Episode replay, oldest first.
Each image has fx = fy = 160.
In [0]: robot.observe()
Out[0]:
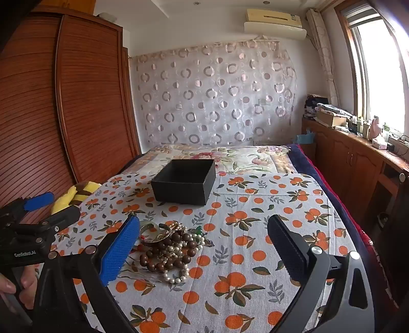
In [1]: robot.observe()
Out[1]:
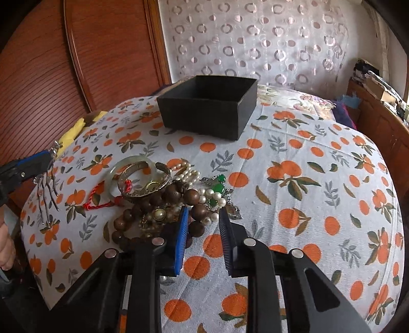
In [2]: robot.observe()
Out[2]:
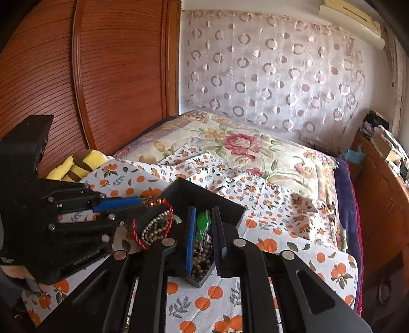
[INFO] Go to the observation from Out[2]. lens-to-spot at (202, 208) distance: 0.26 metres
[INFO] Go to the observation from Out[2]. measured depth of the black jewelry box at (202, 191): 0.25 metres
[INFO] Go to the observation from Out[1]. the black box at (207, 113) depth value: 0.19 metres
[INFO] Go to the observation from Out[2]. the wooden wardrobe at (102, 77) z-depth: 0.62 metres
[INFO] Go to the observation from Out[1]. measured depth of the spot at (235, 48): 1.47 metres
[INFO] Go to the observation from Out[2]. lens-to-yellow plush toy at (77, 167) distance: 0.47 metres
